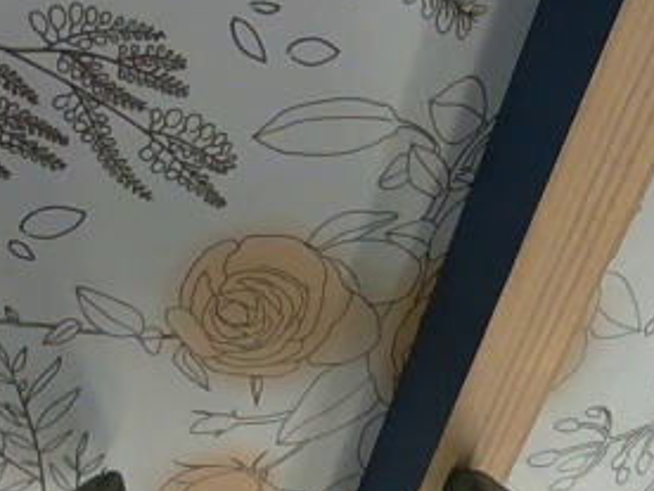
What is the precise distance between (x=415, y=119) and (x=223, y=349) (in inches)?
1.80

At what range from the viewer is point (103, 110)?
0.404 feet

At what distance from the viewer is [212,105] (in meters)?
0.127

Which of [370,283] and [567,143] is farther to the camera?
[370,283]

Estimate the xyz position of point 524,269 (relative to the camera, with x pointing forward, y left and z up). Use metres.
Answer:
(0.135, -0.028, -0.004)

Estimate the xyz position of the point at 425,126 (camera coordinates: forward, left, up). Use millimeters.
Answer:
(136, -14, 16)

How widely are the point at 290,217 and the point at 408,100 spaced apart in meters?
0.023

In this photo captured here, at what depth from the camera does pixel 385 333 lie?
0.499ft

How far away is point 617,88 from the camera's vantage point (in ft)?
0.410

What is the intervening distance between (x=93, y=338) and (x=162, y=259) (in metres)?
0.017

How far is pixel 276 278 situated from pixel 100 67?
4.1 cm

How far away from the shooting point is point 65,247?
131 mm

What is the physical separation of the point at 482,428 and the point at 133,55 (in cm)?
7.7

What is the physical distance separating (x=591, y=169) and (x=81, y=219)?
7.0 cm

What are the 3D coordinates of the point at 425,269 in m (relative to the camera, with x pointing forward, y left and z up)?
(0.148, -0.015, -0.004)

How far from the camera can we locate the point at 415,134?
13.6 centimetres

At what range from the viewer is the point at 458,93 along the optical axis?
5.31 inches

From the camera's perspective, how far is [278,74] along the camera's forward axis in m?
0.127

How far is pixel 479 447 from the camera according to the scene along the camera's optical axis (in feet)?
0.491
